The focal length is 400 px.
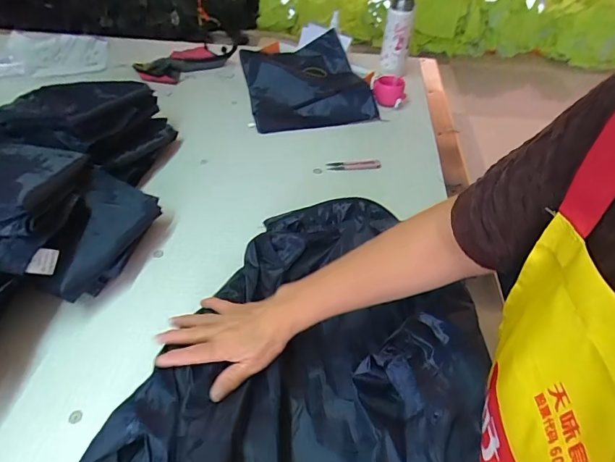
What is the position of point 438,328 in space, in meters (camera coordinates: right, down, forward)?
(0.159, 0.118, 0.488)

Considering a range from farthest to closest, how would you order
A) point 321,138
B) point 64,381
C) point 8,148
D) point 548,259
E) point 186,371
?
point 321,138 > point 8,148 > point 64,381 > point 186,371 > point 548,259

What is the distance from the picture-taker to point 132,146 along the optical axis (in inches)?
30.71

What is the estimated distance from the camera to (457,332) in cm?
49.7

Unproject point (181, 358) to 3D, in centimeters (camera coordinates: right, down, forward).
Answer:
(-13.8, 13.8, 43.9)

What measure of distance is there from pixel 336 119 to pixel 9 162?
0.608 meters

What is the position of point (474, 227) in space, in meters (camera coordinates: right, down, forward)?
(0.148, -0.003, 0.356)

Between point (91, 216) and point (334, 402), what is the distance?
1.352ft

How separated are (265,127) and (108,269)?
1.478 feet

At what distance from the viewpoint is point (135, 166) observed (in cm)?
73.4

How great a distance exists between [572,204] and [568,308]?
2.51 inches

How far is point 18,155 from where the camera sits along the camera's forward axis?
0.590 metres

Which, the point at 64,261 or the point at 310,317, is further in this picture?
the point at 64,261

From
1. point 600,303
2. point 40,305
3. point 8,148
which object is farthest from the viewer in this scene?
point 8,148

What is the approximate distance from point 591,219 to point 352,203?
1.262 feet

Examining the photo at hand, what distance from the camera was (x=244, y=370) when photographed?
0.431m

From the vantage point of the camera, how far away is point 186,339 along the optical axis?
46.4 centimetres

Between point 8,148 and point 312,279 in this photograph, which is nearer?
point 312,279

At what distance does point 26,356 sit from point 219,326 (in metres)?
0.251

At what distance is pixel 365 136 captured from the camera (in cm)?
92.7

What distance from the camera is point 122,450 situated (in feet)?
1.322

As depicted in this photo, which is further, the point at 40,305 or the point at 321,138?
the point at 321,138

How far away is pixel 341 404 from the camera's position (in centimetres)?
44.7
